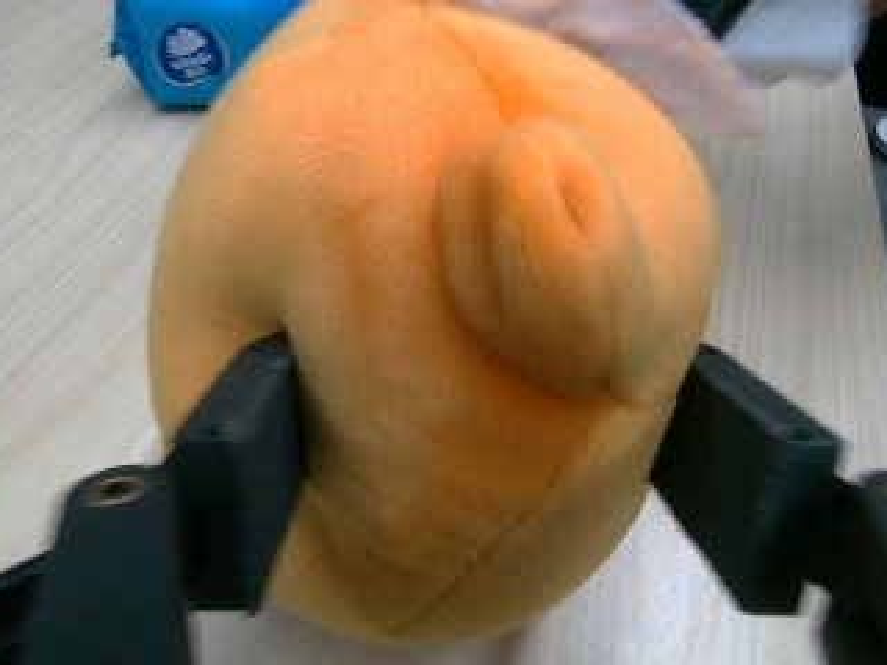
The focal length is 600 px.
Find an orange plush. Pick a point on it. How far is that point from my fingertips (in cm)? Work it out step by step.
Where the fingertips would meet: at (472, 372), depth: about 11.4 cm
Orange plush: at (444, 206), depth: about 7.2 cm
Ahead = object depth - fingertip depth = 7.2 - 11.4 = -4.2 cm
Right of the fingertips: about -0.7 cm
Down from the fingertips: about -2.2 cm
Straight-line distance = sqrt(ahead^2 + right^2 + down^2) = sqrt((-4.2)^2 + (-0.7)^2 + (-2.2)^2) = 4.8 cm
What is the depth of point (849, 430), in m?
0.186
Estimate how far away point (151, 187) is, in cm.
27.4
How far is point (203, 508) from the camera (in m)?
0.067
